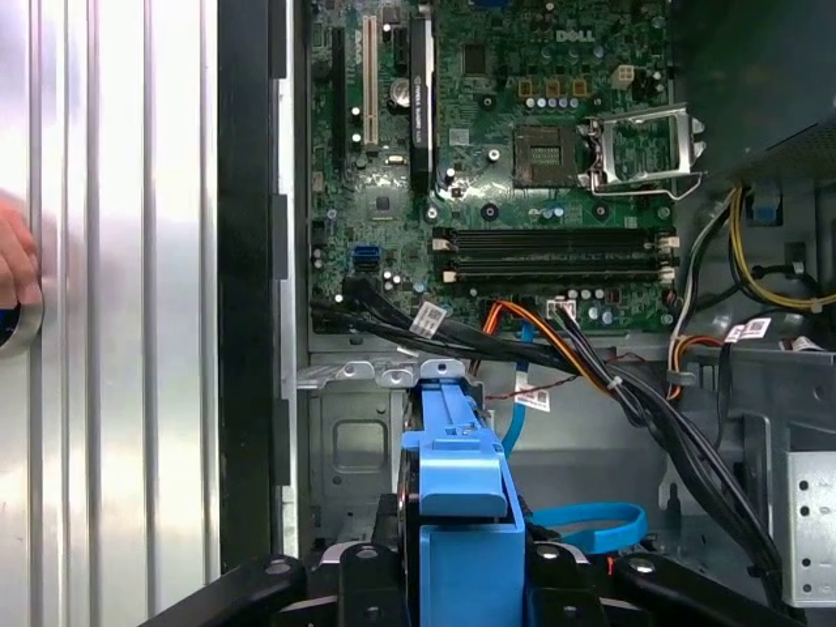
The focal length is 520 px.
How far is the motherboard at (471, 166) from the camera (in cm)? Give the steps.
True span: about 24.2 cm
Edges: (312, 166), (686, 166)
Apparent span = 686 - 312 = 374 px
Distance from the camera = focal length * true span / apparent span = 520 * 24.2 / 374 = 33.6 cm
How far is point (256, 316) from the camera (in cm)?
18.7
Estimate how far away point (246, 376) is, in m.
0.186
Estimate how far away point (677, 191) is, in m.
0.337
